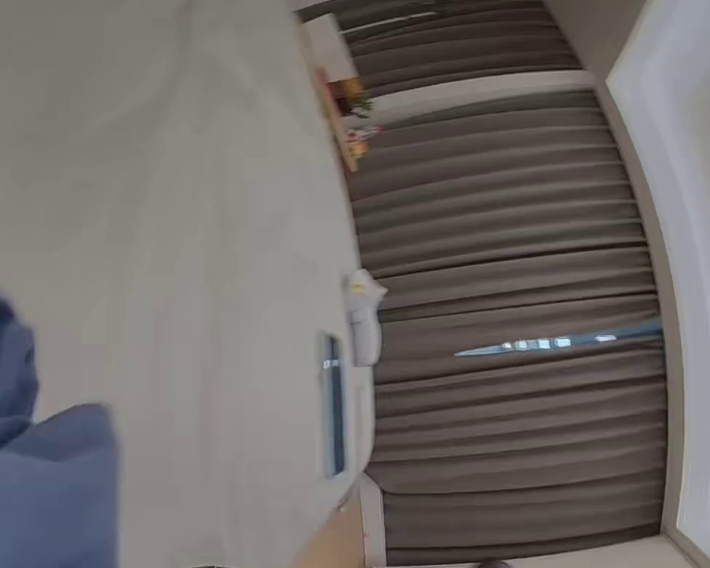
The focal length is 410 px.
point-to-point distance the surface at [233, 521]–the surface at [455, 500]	111.4 inches
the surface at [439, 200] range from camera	117.6 inches
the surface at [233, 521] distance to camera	7.2 inches
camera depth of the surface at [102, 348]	4.6 inches
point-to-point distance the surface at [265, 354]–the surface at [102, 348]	5.8 inches
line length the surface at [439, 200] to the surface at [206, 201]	114.7 inches
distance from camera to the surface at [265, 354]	10.2 inches
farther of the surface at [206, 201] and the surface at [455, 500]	the surface at [455, 500]
